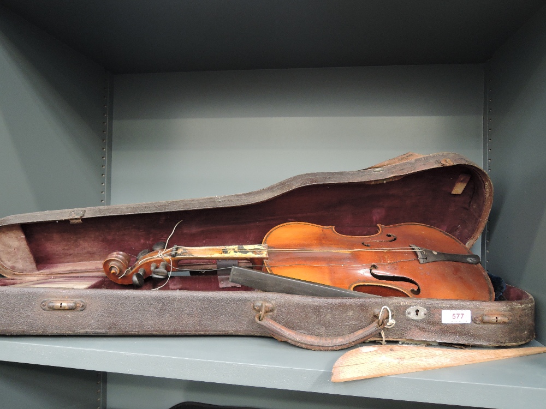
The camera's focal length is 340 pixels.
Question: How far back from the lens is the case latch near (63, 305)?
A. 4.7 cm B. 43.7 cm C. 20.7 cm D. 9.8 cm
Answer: B

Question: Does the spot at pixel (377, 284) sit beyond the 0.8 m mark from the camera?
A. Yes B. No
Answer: B

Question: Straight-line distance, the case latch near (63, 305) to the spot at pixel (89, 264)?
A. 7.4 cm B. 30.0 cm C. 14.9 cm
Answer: C

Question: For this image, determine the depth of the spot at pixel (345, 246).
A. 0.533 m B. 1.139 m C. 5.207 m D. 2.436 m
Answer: A

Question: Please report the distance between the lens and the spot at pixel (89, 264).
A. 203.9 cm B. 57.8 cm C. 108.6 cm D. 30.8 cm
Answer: B

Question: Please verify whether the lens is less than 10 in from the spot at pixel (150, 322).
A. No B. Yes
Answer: A

